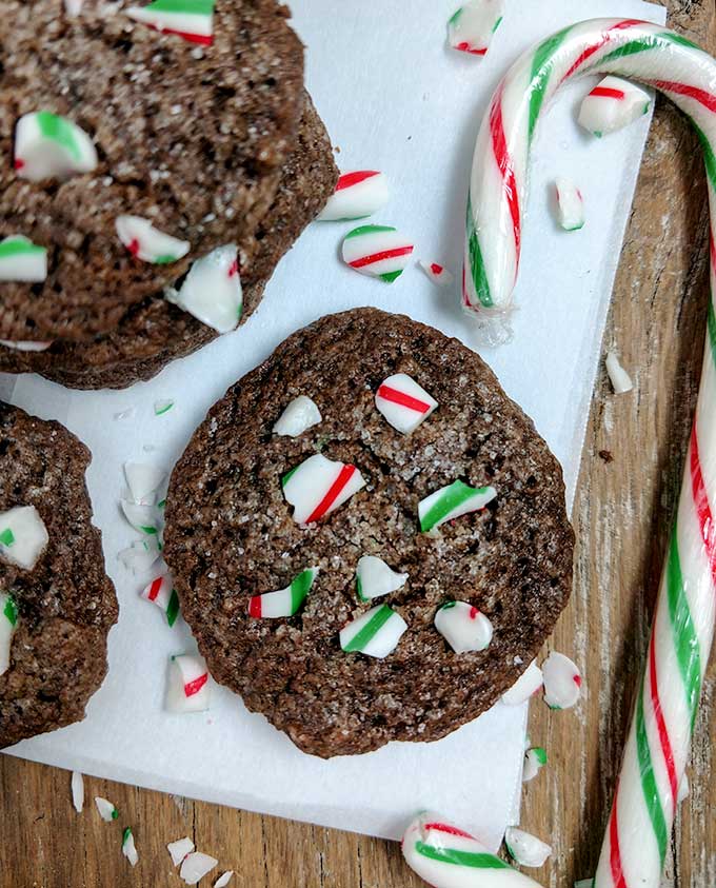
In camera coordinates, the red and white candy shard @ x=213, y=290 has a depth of 230 millimeters.
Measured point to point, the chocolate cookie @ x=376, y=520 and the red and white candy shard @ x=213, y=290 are 51 millimeters apart.
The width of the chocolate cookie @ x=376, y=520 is 71 millimeters.
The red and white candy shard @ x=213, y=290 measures 12 millimeters across.
